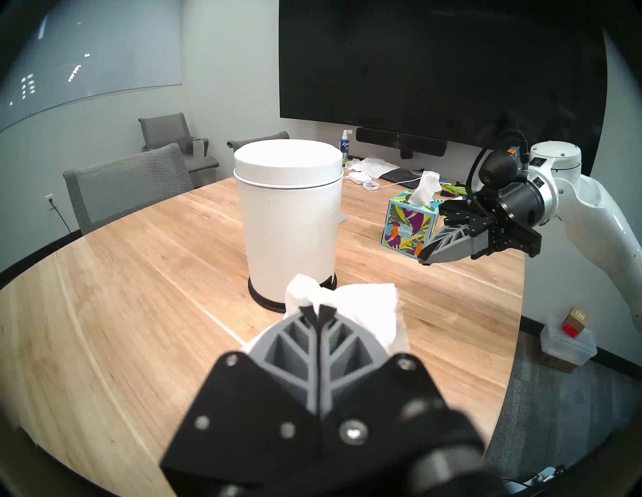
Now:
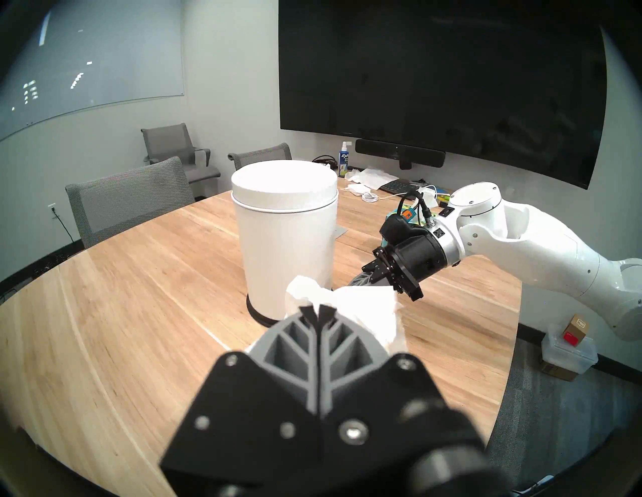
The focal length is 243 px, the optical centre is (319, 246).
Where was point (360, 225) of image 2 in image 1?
[362, 212]
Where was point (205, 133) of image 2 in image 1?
[203, 123]
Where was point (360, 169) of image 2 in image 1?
[361, 159]
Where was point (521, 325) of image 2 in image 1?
[522, 314]
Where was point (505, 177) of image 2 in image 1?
hidden
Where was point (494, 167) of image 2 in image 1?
hidden
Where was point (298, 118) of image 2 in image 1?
[297, 107]
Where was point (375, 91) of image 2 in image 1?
[377, 79]
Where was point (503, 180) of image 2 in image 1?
hidden
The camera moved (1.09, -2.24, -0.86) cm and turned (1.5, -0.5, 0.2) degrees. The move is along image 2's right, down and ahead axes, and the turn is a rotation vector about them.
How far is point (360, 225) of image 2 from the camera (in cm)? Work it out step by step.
In image 1: (362, 212)
Lens distortion: small
With the camera's turn undone = (362, 212) rotated by (-1.5, 0.5, -0.2) degrees = (364, 218)
Shift in y = 218 - 225 = -7 px, too small to triangulate
Estimated depth ≈ 83.0 cm
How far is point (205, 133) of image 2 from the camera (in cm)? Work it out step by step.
In image 1: (203, 123)
Lens distortion: too large to triangulate
Estimated depth ≈ 224.5 cm
